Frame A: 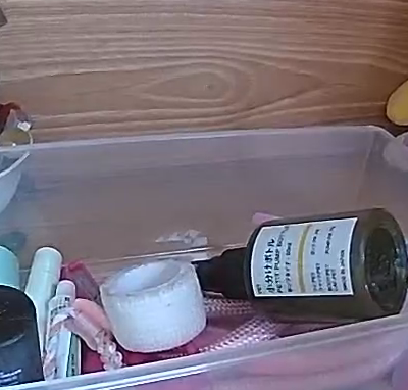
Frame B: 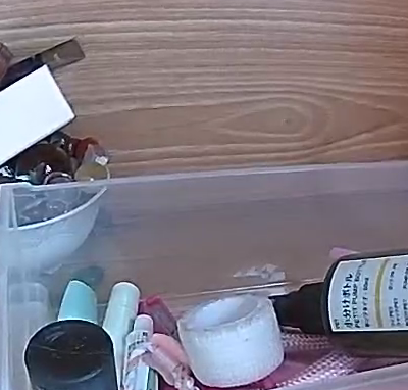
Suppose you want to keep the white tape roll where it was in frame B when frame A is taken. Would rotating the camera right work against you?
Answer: yes
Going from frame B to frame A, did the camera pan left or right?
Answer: right
